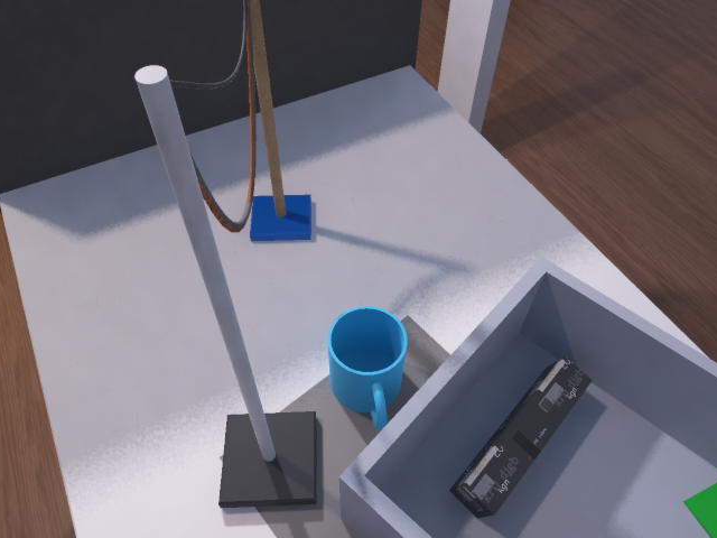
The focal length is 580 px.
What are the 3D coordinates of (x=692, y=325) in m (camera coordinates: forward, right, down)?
(1.546, 0.892, 0.151)

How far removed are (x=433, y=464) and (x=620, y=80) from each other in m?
2.100

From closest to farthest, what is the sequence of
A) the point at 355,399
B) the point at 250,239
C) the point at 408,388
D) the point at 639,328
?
1. the point at 639,328
2. the point at 355,399
3. the point at 408,388
4. the point at 250,239

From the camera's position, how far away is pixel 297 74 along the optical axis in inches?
35.40

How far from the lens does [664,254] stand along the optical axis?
169.3 centimetres

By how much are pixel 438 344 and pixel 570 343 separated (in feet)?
0.466

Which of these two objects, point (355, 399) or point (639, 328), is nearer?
point (639, 328)

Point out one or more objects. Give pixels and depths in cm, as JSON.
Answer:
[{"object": "mug", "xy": [366, 351], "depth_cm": 65.1}, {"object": "box", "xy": [520, 438], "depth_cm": 54.6}]

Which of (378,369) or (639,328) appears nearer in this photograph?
(639,328)

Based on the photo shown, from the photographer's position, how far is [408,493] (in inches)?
21.95

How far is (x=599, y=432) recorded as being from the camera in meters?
0.598

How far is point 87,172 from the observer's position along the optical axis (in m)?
0.829

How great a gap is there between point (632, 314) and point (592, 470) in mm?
161

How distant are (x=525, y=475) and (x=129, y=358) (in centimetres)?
44.1

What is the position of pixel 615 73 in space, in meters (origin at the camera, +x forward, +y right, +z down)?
(2.247, 0.997, -0.758)

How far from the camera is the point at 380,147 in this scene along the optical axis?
869 mm

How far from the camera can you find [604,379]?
61.4cm

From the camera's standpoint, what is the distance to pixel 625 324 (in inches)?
21.46
